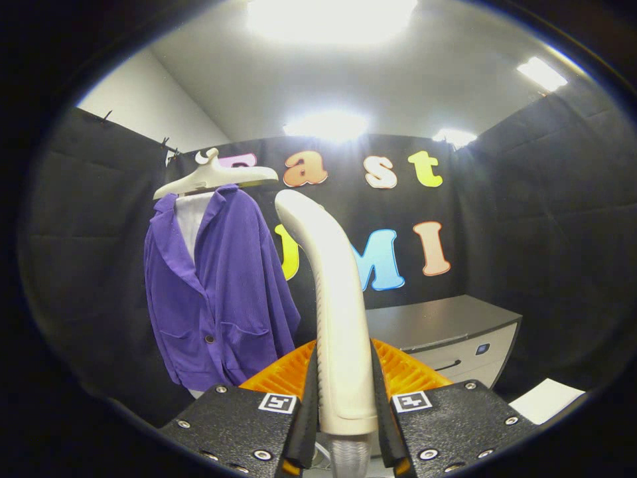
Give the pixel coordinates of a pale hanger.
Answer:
[215,176]

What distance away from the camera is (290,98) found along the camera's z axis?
8.011ft

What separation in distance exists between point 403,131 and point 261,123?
2383 millimetres

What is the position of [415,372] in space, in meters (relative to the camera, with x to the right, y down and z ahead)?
(0.044, 0.073, 0.076)

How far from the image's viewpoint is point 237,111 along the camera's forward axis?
2.60 metres

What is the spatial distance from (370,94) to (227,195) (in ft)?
9.77

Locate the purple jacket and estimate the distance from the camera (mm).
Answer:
(217,292), 415 mm

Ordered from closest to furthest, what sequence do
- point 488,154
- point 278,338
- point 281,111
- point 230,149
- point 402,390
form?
point 402,390
point 278,338
point 488,154
point 230,149
point 281,111

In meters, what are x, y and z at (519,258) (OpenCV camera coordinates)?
(0.865, 0.087, 0.638)

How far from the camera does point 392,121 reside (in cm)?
288.1

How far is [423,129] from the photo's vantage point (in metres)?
2.95

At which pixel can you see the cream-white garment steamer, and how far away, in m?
[337,292], 0.130 m

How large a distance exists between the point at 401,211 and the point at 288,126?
2.98 m

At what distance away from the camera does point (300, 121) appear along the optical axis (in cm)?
302.7

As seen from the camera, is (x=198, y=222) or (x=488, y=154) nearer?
(x=198, y=222)

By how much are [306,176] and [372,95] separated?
238.1 centimetres

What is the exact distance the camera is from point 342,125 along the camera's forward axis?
302.4 centimetres

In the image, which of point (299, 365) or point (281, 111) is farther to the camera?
point (281, 111)

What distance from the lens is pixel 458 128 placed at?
106.36 inches

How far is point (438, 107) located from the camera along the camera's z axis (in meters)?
2.31
